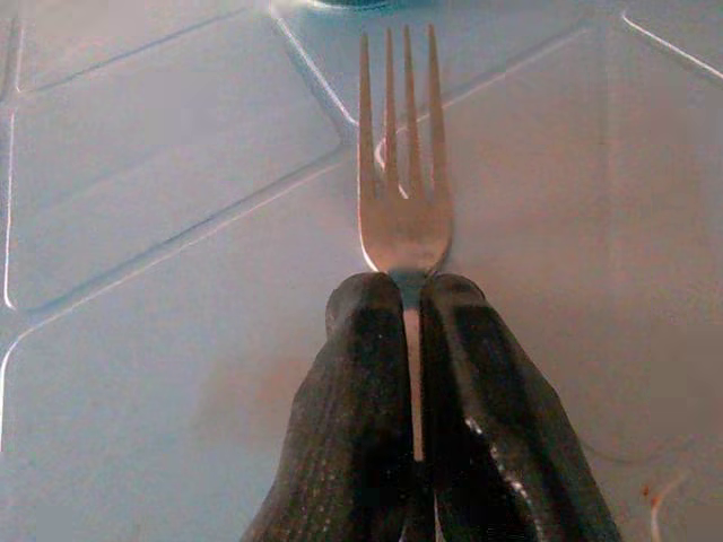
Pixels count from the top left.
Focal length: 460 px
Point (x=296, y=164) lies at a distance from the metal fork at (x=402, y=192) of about 4 centimetres.
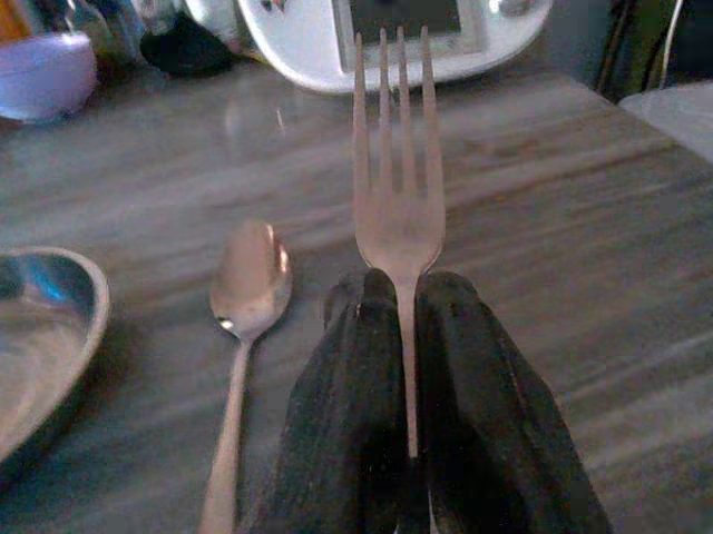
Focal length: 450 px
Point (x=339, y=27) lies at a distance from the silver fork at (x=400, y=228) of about 32 centimetres.
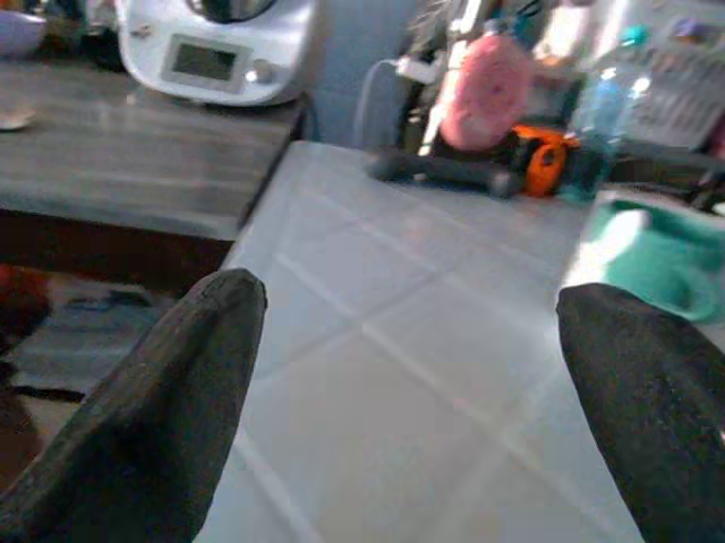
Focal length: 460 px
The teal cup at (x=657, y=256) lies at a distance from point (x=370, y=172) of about 35 centimetres.
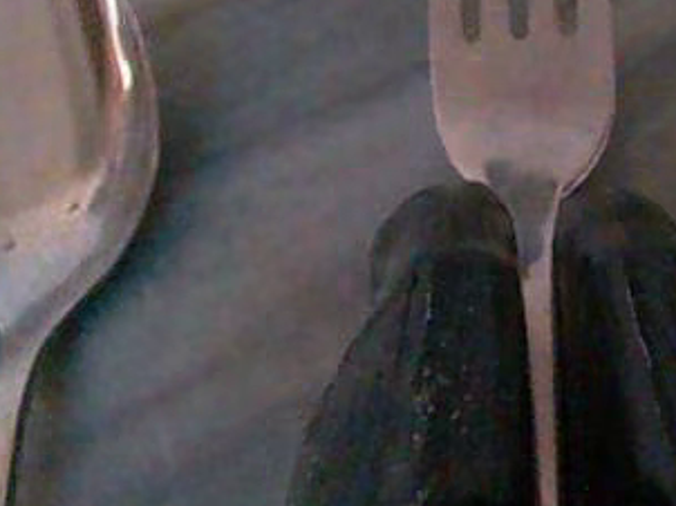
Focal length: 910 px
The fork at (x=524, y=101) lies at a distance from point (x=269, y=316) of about 4 centimetres.
